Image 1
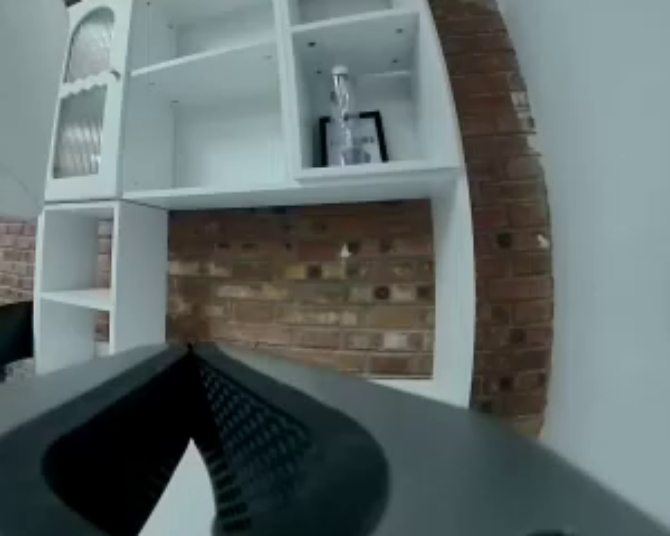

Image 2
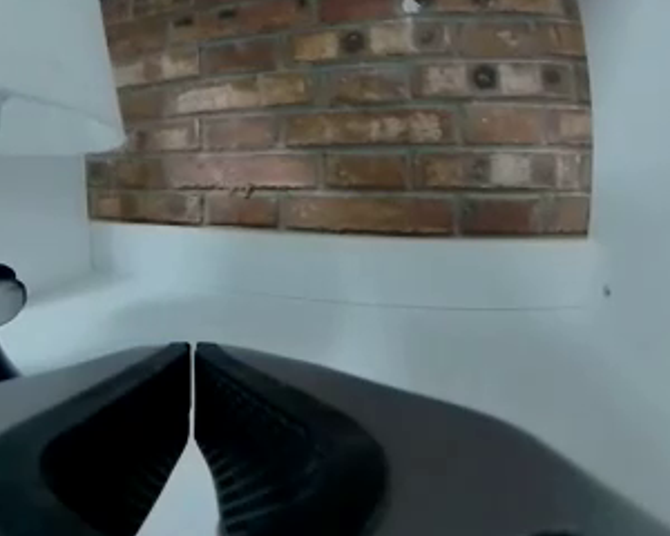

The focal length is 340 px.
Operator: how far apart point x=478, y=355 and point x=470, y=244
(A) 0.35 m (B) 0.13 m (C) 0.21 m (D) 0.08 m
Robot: B
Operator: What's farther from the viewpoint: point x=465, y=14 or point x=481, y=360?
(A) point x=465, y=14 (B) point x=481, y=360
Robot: A
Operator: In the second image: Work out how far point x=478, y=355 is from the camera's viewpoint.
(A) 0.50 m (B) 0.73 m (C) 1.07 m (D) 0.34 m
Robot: D
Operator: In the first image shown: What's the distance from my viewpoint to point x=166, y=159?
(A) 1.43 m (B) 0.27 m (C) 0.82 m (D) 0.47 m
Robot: C
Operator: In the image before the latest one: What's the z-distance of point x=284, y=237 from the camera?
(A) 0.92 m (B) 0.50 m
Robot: A
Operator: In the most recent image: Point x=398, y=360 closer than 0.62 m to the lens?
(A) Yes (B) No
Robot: A
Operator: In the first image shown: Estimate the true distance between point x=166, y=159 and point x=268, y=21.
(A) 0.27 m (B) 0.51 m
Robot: B
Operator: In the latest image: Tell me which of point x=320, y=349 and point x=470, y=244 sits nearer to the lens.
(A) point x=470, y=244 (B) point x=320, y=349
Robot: B
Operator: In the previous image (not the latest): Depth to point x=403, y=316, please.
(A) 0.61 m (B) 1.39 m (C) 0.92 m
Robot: C
